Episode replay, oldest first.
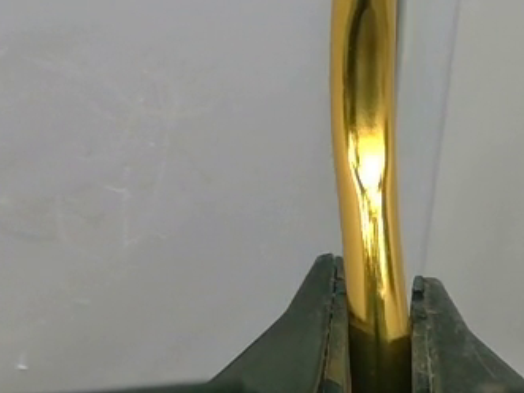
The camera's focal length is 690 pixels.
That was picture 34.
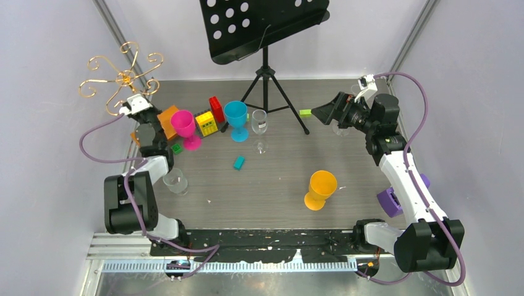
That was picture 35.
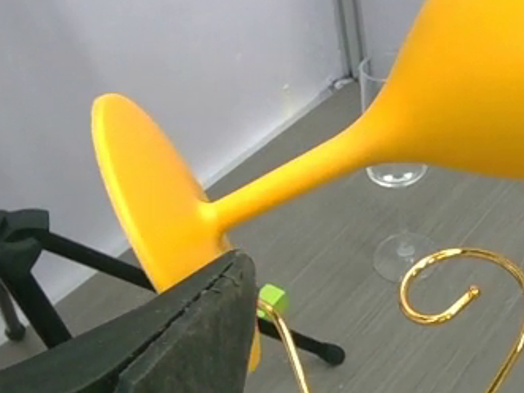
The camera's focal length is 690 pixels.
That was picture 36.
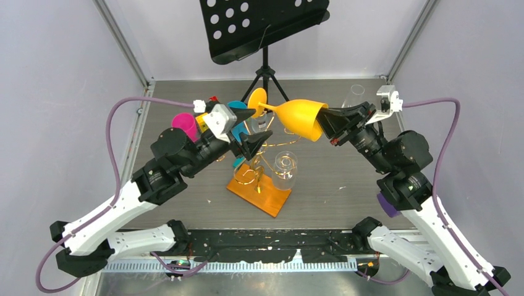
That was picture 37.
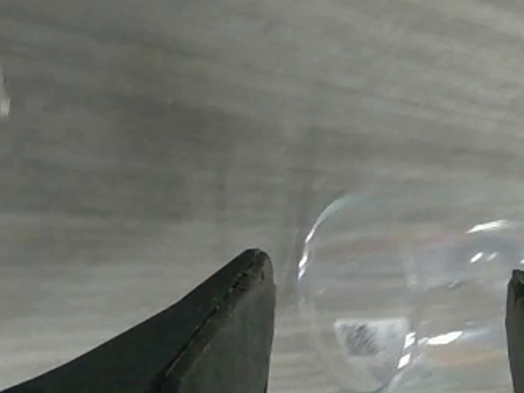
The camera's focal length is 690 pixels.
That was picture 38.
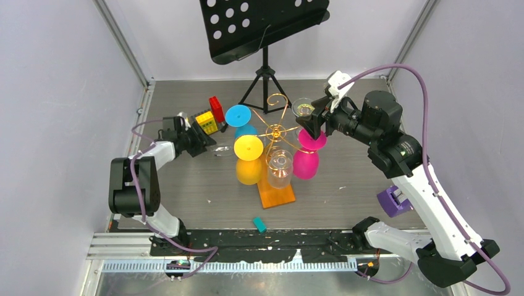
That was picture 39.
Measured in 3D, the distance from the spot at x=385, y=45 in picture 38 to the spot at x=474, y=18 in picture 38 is 0.031 m.
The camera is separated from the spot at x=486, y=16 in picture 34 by 0.463 m.
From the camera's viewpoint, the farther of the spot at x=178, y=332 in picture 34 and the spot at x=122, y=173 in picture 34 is the spot at x=178, y=332 in picture 34.
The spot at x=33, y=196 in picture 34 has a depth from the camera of 0.314 m.
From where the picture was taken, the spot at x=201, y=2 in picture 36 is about 0.839 m away.
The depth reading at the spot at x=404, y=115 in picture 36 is 0.160 m.
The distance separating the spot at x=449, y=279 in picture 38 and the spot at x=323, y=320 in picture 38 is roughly 0.044 m.
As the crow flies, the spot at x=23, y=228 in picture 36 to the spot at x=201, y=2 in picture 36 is 0.449 m.
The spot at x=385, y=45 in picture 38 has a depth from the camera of 0.176 m.
